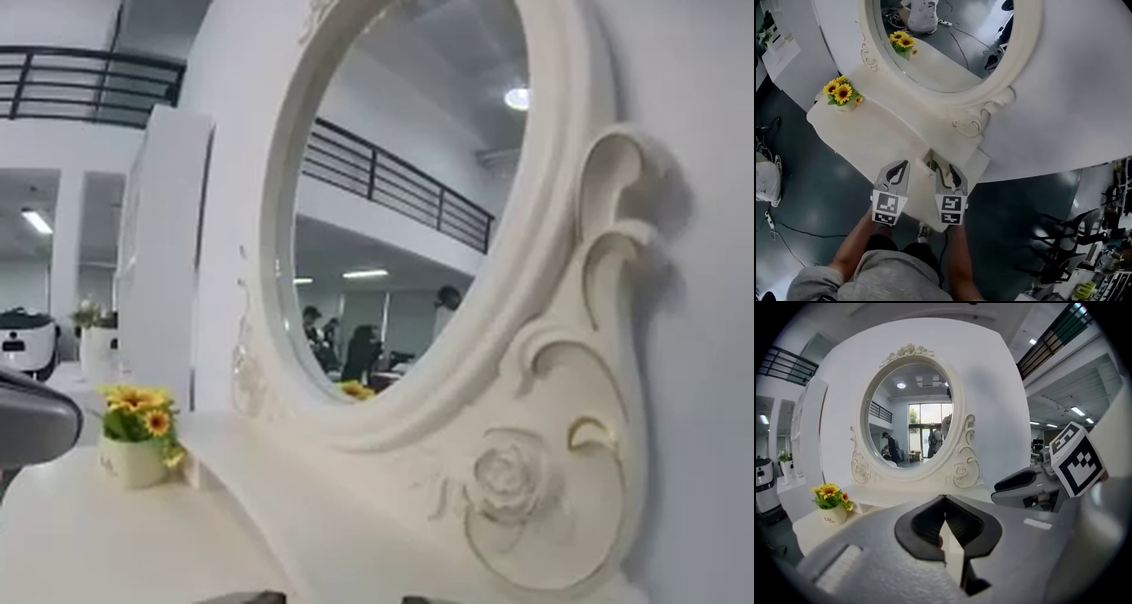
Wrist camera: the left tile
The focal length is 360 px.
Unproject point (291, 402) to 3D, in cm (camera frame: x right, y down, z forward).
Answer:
(-11.4, 13.1, 46.3)

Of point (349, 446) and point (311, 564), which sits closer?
point (311, 564)

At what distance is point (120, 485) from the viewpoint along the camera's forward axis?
43.6 centimetres

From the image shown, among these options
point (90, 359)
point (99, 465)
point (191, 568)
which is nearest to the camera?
point (191, 568)

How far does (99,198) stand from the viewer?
3172mm

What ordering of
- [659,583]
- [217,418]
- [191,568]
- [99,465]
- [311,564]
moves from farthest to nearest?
1. [217,418]
2. [99,465]
3. [191,568]
4. [311,564]
5. [659,583]

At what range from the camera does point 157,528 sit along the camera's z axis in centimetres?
35.5

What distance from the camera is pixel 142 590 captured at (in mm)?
239

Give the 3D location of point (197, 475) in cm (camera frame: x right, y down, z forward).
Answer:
(-28.2, 25.6, 47.7)

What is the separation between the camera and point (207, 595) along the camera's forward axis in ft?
0.83

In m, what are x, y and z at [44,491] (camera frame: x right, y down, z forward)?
(-0.521, 0.254, 0.377)

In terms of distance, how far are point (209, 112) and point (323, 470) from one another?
176.3 centimetres

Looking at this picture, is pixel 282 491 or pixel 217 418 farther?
pixel 217 418

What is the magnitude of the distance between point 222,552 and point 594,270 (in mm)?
458

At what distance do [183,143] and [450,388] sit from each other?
5.185 ft

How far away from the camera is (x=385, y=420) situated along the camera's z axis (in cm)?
32.1

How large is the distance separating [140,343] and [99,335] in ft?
3.07

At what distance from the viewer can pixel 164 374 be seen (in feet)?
4.35

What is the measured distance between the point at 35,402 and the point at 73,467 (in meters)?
0.61

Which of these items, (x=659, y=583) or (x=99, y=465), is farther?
(x=99, y=465)

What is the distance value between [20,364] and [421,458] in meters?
2.83

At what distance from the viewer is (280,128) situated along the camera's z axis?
60.7 cm

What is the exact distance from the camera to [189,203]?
4.638ft
